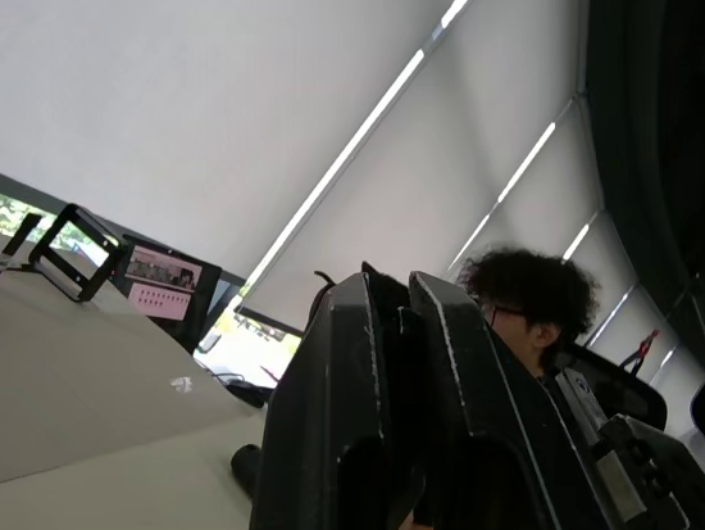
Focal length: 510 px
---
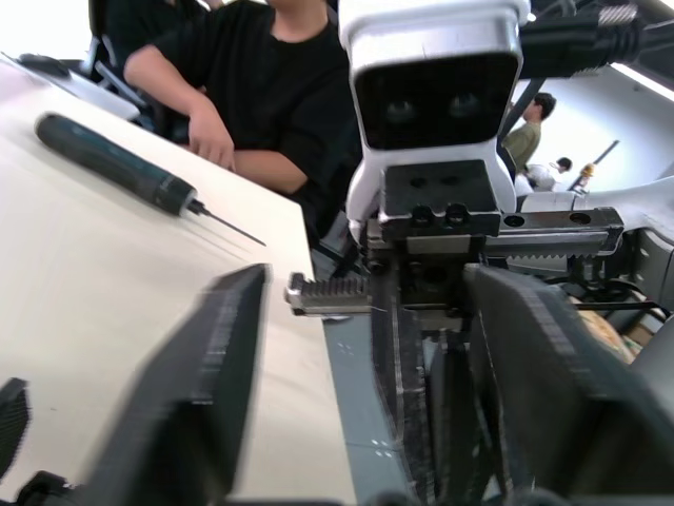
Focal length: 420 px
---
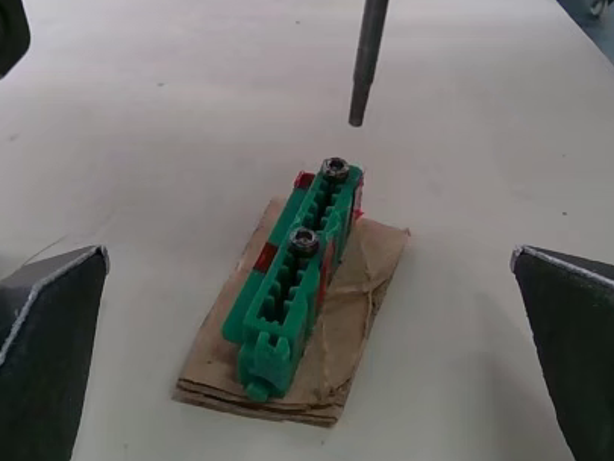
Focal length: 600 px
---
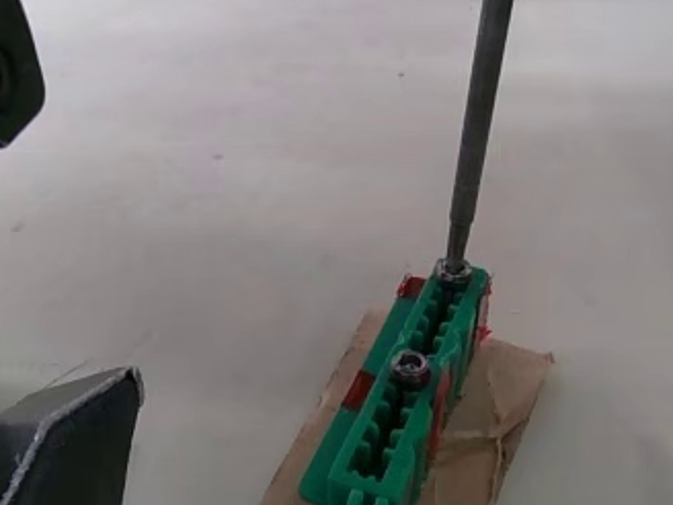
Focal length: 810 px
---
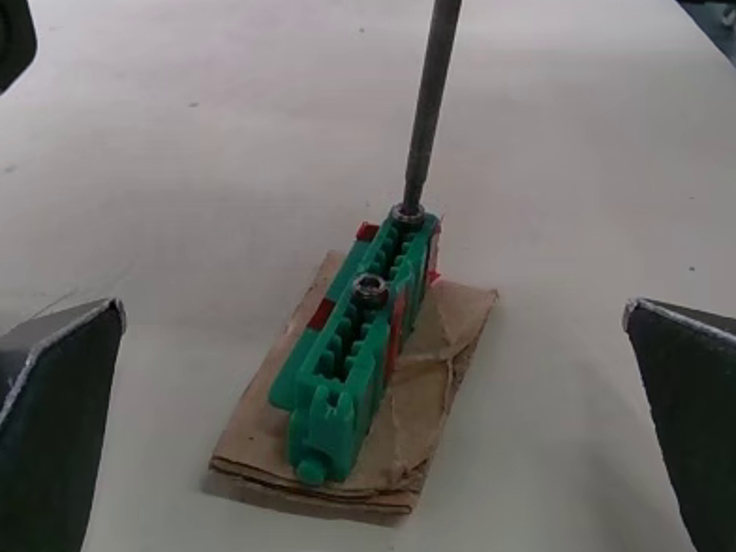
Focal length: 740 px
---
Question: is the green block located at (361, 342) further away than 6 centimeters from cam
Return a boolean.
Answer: True

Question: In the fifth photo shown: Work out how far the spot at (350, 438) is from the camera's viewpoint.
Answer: 9.3 centimeters

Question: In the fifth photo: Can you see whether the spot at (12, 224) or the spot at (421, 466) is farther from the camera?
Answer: The spot at (12, 224)

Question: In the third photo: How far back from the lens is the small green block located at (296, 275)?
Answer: 10.2 centimeters

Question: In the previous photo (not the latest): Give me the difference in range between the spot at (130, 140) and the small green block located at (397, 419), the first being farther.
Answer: 8.2 centimeters

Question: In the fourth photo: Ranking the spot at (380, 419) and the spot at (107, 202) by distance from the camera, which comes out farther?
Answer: The spot at (107, 202)

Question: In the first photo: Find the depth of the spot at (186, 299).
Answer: 109.3 centimeters

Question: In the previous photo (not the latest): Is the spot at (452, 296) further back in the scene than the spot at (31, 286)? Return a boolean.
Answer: False

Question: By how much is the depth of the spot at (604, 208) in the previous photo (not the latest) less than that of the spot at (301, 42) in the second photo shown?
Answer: 78.6 centimeters

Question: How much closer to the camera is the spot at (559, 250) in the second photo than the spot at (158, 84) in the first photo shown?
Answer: 83.0 centimeters

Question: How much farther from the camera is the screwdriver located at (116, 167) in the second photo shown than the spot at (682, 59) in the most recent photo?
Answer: 25.1 centimeters

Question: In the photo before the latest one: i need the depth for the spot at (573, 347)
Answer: 12.6 centimeters

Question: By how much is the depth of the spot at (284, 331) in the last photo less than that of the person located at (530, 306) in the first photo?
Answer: 78.5 centimeters

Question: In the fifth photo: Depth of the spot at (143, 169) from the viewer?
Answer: 14.9 centimeters

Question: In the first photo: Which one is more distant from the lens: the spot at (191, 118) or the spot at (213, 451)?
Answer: The spot at (191, 118)

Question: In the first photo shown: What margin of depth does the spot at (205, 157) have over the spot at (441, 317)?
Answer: 106.3 centimeters

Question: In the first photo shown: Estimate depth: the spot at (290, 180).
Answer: 137.7 centimeters

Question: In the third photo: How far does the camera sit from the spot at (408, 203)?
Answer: 13.4 centimeters

